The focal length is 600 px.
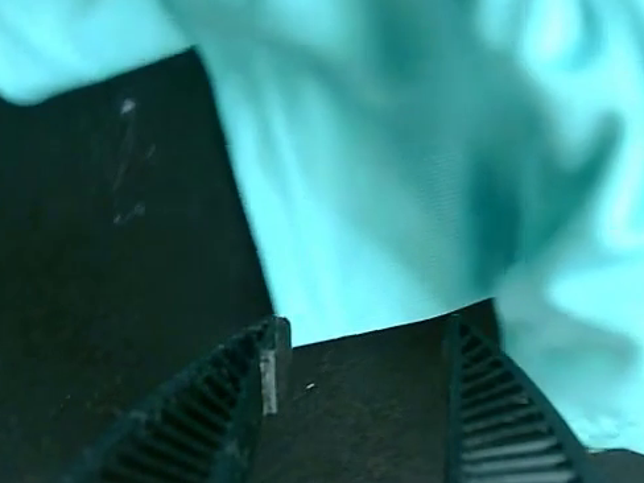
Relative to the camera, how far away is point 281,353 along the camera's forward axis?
0.426 feet

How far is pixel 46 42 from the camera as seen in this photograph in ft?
0.527

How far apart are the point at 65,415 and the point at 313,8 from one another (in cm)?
15.1

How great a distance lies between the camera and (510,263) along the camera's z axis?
0.176 m

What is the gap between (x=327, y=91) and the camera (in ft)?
0.543

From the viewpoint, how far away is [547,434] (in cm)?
9.3

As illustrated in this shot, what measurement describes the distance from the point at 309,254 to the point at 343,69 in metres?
0.054

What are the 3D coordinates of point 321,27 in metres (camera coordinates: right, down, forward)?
(0.000, -0.056, 0.156)

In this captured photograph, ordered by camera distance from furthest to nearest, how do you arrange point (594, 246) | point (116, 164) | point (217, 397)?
point (116, 164), point (594, 246), point (217, 397)

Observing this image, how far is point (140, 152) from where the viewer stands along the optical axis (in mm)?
174

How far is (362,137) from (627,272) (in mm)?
76

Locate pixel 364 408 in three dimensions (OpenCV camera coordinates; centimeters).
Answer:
(1.4, 5.5, 19.8)

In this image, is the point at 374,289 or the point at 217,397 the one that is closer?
the point at 217,397

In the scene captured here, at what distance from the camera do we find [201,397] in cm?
10.5

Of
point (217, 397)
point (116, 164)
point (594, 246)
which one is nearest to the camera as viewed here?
point (217, 397)

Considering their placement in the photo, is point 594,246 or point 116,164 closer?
point 594,246

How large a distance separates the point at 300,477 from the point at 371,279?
76mm

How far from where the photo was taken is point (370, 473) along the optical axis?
0.205 metres

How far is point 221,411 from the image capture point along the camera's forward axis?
10.3cm

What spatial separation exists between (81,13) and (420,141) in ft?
0.321

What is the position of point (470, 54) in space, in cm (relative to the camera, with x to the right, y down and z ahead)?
(3.7, -4.7, 15.1)

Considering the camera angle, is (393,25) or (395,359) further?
(395,359)

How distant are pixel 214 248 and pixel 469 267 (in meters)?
0.077
